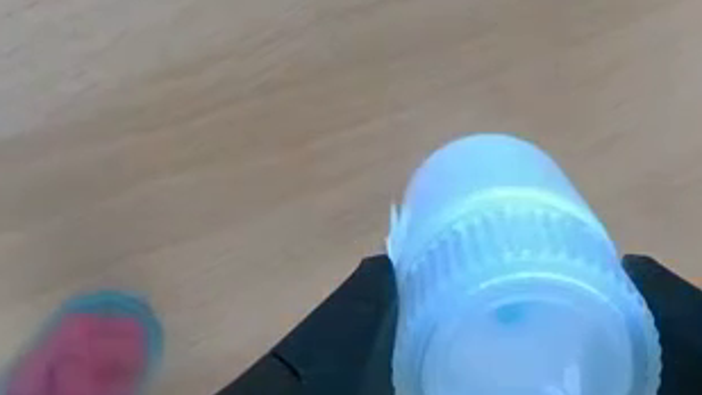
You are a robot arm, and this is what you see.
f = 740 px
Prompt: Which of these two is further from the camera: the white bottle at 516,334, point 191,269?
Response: point 191,269

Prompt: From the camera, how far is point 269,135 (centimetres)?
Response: 14.6

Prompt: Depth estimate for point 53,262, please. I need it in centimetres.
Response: 15.2

